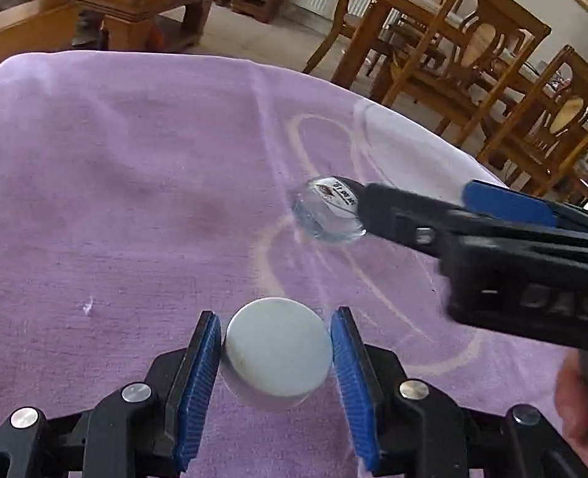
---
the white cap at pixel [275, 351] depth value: 4.6 inches.
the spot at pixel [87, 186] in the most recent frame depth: 6.1 inches.
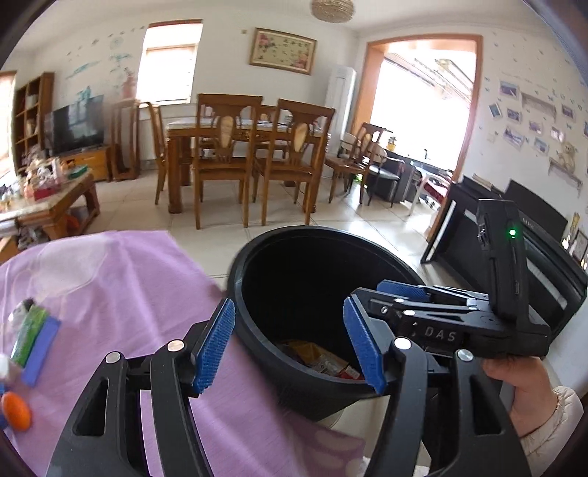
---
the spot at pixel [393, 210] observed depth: 111.3 inches.
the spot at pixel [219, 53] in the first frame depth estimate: 79.0 inches.
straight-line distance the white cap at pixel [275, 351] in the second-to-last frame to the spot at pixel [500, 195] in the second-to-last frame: 5.7 inches.
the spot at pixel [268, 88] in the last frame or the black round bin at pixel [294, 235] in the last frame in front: The black round bin at pixel [294, 235] in the last frame.
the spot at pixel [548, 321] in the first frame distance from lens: 3.1 inches.
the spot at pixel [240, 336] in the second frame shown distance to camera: 7.5 inches.
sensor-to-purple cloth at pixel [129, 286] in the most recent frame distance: 8.4 inches.
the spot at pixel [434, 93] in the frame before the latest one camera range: 60.7 inches.
